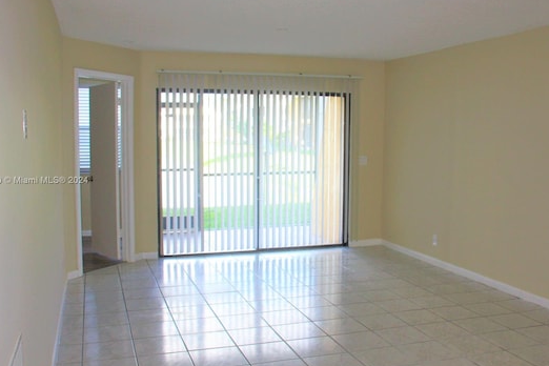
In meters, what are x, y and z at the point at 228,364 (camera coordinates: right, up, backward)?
(-0.30, -1.21, -3.59)

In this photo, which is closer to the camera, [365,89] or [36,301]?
[36,301]

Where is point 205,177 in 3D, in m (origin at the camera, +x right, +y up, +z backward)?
(-0.84, 0.07, -6.63)

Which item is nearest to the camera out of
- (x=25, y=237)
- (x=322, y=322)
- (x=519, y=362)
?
(x=25, y=237)

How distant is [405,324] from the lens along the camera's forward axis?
433 cm

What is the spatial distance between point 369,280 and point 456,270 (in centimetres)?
103

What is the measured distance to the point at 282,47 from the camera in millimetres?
6084

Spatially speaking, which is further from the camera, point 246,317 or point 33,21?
point 246,317

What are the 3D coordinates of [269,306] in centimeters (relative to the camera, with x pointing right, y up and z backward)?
(-4, -110, -479)

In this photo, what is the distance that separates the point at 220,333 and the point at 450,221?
308 centimetres

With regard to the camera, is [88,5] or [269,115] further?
[269,115]

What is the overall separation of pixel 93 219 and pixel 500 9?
521 centimetres

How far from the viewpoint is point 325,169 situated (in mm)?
7104

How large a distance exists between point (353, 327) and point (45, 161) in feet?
8.44

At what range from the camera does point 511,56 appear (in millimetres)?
5002

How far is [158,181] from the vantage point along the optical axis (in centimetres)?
651

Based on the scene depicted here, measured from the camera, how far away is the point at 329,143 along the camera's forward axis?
7.09 metres

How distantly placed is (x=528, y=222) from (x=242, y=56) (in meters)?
3.77

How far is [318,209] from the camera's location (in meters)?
7.16

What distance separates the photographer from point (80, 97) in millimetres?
7815

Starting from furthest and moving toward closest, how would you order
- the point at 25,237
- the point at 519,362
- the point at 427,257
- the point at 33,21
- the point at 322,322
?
the point at 427,257 → the point at 322,322 → the point at 519,362 → the point at 33,21 → the point at 25,237

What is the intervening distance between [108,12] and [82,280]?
2.76 m

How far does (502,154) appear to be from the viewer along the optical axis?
16.9 ft
